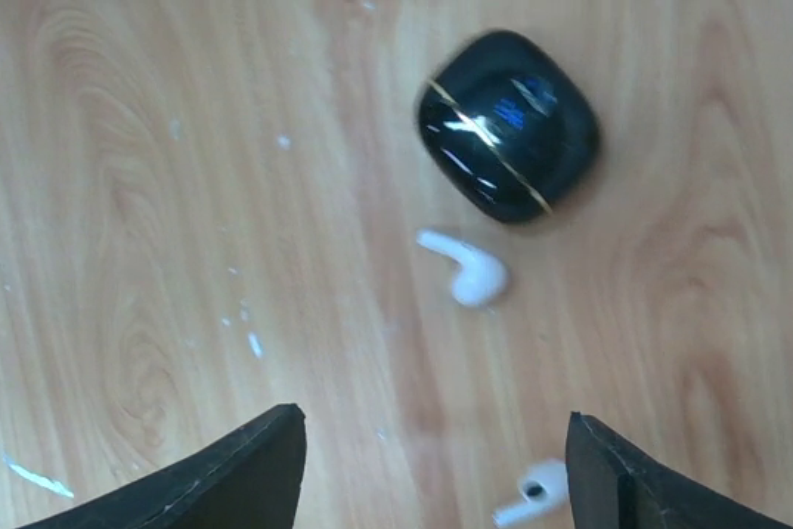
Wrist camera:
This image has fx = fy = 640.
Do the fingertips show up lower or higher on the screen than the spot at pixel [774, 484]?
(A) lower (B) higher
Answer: (B)
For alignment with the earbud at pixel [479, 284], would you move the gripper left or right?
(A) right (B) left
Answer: (A)
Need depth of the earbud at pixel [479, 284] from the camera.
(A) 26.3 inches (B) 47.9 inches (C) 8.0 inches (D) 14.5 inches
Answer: (C)
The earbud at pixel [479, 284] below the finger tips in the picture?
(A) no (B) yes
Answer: (A)
